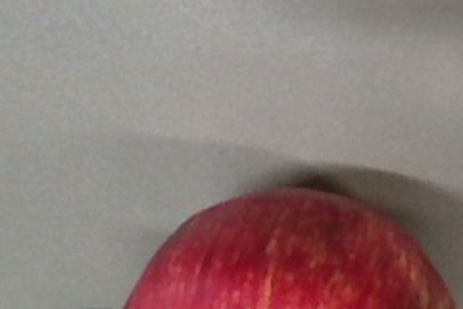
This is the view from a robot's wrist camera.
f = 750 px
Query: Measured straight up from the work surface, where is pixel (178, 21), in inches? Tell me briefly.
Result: Its height is 0.0 inches.
